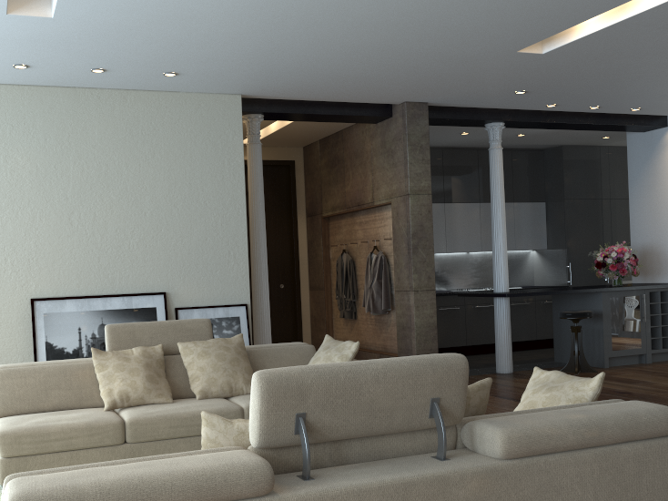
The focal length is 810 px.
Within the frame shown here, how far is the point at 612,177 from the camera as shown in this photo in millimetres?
12477

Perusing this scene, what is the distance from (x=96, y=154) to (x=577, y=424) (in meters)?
5.51

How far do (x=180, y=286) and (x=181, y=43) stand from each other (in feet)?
7.81

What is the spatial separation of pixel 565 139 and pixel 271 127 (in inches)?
173

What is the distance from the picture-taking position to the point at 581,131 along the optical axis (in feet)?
36.1

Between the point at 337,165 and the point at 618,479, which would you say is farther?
the point at 337,165

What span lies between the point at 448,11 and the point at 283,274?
5993 mm

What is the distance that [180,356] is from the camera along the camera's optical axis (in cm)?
590

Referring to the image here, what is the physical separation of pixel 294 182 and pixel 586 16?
574 cm

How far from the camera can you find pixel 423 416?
2797 millimetres

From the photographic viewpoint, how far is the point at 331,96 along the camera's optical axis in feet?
26.5

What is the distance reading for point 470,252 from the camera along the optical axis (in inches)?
486

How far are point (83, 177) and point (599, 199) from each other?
812 cm

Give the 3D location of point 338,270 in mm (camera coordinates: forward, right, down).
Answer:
(10278, 50, 251)

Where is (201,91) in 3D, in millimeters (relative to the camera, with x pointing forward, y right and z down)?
(7593, -1242, -1486)

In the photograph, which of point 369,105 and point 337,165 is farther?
point 337,165

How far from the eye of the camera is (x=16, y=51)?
19.7 feet

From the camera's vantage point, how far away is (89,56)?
20.4 feet

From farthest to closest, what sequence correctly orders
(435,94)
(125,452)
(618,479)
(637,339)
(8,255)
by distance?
(637,339)
(435,94)
(8,255)
(125,452)
(618,479)

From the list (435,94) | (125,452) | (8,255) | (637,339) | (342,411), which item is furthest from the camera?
(637,339)

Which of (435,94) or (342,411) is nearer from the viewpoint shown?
(342,411)

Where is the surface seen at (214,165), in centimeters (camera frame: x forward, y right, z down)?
(765, -114, -80)

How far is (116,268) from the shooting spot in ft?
23.8
